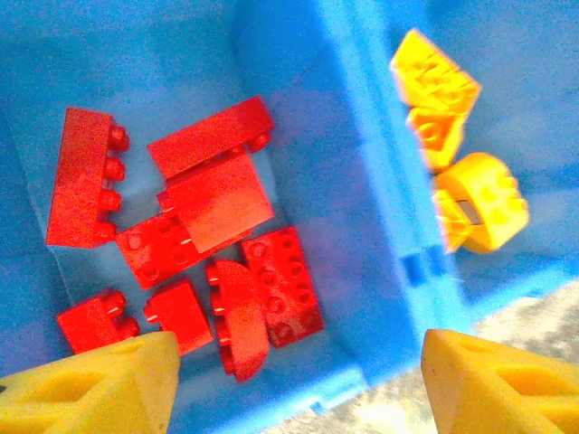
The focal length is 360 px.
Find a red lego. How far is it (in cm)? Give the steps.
Pixel: (89, 166)
Edge pixels: (79, 247), (100, 113)
Span in pixels = sqrt((100 - 79)^2 + (247 - 113)^2) = 136 px
Physical span ≈ 6.3 cm
Depth = focal length * physical span / span in pixels = 360 * 6.3 / 136 = 16.7 cm
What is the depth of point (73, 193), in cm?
15.9
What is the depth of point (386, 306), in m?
0.136
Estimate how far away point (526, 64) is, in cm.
20.3
